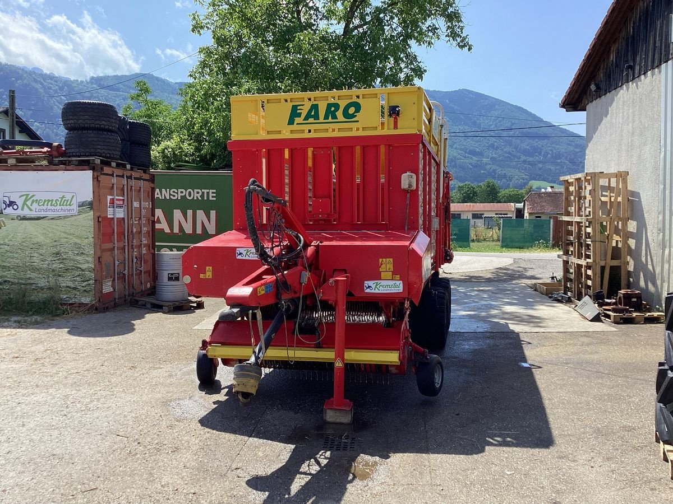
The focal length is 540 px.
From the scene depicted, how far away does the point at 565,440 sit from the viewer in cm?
438

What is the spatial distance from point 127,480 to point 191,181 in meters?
9.11

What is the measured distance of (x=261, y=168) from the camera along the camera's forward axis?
6.00 metres

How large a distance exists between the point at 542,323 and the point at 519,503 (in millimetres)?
6625

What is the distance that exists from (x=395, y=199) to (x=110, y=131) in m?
6.73

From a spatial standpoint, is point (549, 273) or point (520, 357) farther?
point (549, 273)

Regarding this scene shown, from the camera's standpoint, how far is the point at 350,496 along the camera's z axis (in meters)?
3.51

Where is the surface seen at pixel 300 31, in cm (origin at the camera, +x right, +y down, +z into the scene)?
(-107, -666, 1623)

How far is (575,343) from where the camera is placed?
26.1 feet

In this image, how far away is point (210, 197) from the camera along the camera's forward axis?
12172 millimetres

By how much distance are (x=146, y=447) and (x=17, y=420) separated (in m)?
1.44

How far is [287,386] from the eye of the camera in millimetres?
5887

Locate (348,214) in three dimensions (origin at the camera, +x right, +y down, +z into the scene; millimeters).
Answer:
(132, -413, 5887)

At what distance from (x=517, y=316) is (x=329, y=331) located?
6230 mm

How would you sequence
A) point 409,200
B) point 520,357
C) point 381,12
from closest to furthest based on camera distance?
point 409,200
point 520,357
point 381,12

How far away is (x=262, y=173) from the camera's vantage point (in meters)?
5.98

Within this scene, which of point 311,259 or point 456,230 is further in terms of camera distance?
point 456,230

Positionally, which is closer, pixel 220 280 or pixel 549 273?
pixel 220 280

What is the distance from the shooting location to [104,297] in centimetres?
1018

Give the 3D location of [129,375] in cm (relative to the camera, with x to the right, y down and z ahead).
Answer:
(-237, 142, 619)

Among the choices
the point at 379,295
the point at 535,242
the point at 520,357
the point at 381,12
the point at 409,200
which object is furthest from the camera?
the point at 535,242

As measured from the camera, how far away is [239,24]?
1642 cm

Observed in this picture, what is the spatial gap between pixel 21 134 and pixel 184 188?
3424 cm
